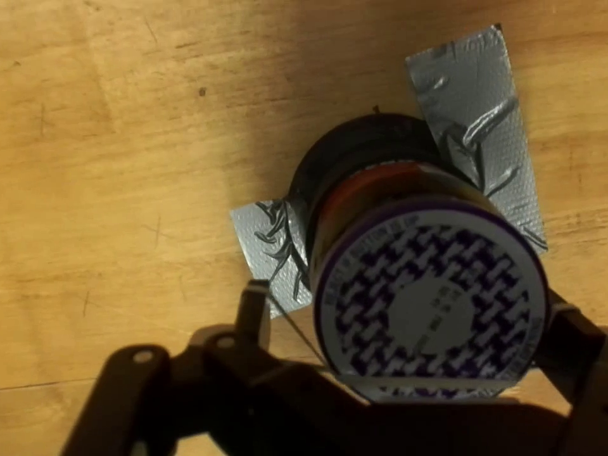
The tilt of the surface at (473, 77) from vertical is 89°.
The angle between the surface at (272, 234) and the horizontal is 2°.
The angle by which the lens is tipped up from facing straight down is 17°.
